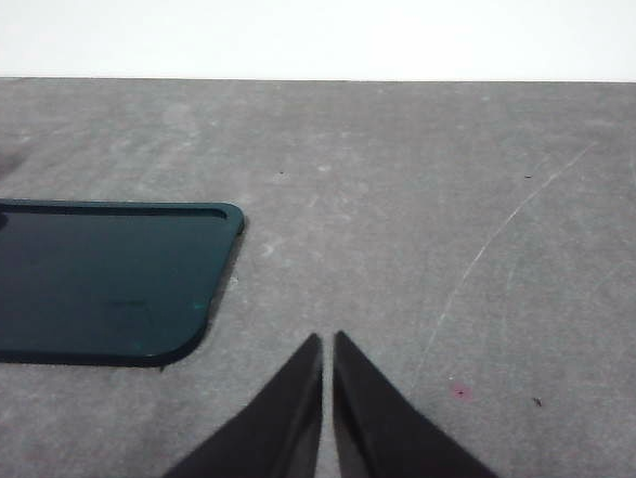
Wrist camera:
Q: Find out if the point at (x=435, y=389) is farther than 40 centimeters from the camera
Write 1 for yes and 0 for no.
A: 0
